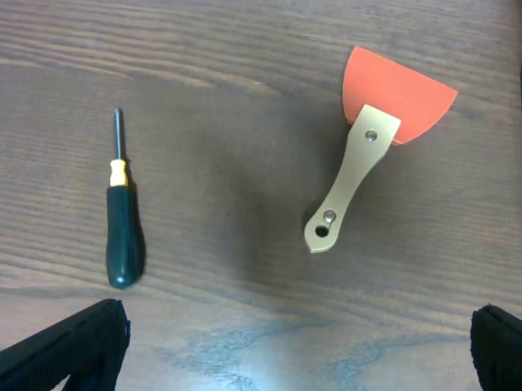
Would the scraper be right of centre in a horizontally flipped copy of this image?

No

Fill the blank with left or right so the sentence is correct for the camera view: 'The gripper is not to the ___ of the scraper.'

Right

